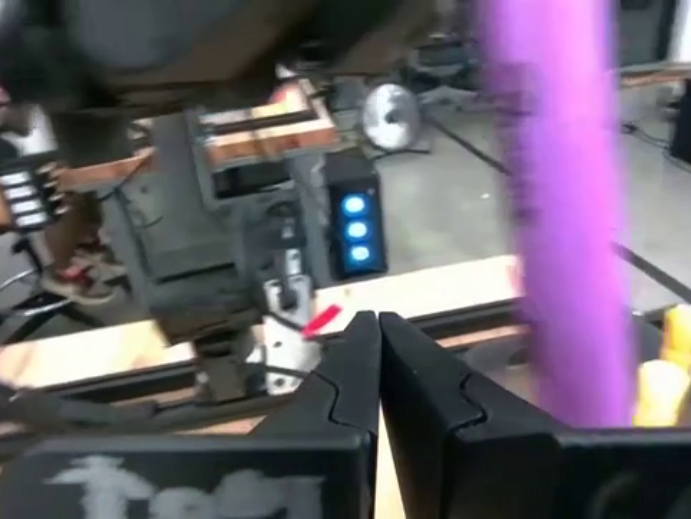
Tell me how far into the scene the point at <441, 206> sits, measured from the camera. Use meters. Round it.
2.9 metres
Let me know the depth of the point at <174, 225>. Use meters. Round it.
0.4 metres
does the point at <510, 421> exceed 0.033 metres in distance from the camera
Yes
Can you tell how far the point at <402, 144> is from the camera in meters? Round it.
3.7 metres
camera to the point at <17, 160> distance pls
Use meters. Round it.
1.3 metres
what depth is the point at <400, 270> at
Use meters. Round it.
2.3 metres
